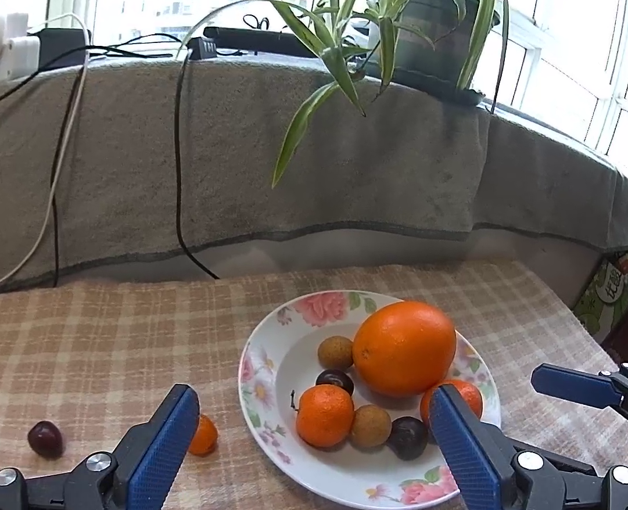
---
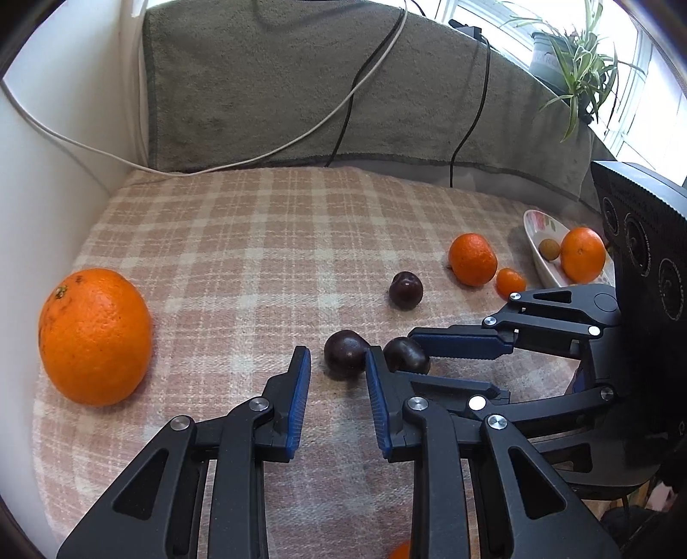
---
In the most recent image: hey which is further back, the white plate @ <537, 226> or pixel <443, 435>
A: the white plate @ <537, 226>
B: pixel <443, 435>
A
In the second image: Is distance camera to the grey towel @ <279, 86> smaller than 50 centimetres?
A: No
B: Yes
B
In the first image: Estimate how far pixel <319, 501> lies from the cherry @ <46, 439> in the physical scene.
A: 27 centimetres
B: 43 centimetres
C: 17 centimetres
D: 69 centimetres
C
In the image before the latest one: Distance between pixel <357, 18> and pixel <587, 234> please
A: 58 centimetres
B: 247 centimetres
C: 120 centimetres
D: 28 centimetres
A
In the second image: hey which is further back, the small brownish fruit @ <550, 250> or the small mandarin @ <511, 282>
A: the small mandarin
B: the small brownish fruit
B
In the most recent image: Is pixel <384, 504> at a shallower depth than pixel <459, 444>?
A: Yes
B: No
B
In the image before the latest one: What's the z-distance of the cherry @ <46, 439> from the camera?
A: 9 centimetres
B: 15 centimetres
B
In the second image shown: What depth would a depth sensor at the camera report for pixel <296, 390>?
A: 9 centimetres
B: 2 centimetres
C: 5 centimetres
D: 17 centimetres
A
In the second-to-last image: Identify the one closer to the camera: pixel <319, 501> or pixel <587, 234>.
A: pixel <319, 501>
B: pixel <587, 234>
A
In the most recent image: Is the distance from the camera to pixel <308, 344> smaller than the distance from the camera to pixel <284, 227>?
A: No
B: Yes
B
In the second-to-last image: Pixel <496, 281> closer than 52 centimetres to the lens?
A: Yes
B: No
A
